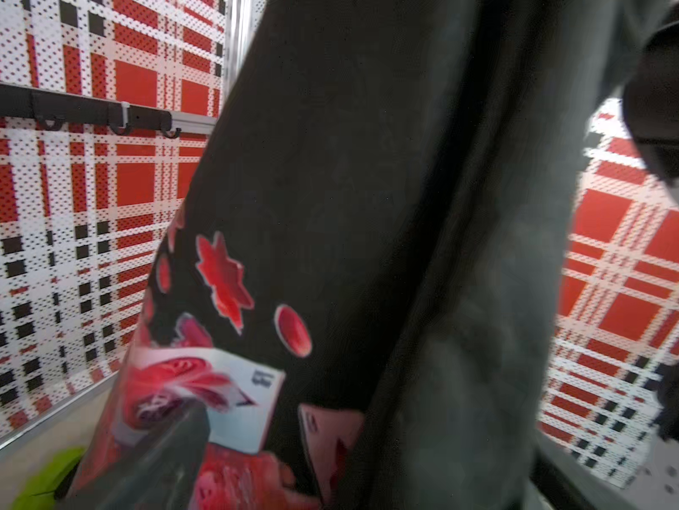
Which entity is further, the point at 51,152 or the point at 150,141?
the point at 150,141

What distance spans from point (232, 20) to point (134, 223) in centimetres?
41.9

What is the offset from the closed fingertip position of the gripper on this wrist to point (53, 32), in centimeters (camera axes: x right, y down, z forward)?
(-35.0, -30.3, 25.7)

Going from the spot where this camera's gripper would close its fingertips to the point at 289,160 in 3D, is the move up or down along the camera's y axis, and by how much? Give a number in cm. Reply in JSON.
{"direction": "up", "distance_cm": 7.3}

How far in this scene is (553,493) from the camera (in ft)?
0.205

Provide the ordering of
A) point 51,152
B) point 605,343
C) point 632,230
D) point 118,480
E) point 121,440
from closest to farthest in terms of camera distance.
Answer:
1. point 118,480
2. point 121,440
3. point 51,152
4. point 632,230
5. point 605,343

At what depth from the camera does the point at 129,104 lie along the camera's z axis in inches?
16.69

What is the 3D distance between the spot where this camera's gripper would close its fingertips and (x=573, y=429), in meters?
0.753

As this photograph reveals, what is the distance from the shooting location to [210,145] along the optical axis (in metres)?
0.081

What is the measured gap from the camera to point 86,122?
15.09 inches

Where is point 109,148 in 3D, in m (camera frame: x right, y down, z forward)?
(-0.362, -0.157, 0.455)

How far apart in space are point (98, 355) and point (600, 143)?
96.2cm

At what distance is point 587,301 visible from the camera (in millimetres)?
519

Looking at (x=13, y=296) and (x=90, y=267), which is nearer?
(x=13, y=296)

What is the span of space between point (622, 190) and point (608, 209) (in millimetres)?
33

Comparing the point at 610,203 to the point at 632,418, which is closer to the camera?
the point at 610,203

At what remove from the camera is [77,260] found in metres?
0.474

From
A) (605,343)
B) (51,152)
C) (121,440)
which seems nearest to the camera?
(121,440)

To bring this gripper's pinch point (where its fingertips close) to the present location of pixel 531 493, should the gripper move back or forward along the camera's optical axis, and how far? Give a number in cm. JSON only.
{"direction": "back", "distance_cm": 2.9}

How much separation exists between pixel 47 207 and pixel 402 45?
55.3 cm

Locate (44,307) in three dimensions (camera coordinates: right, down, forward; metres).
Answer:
(-0.463, 0.077, 0.457)

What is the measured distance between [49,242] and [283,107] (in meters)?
0.547

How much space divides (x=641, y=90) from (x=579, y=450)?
744mm

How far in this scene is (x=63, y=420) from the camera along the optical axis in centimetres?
47.3

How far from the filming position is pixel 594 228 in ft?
1.594

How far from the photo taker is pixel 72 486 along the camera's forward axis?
0.098 metres

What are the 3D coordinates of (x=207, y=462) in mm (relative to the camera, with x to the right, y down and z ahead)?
(-39, 57, 85)
